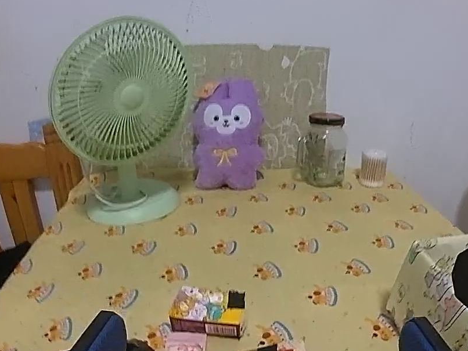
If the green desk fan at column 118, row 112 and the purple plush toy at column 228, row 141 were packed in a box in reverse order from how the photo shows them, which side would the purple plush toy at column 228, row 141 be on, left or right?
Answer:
left
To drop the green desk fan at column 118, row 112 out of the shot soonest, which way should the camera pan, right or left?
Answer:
right
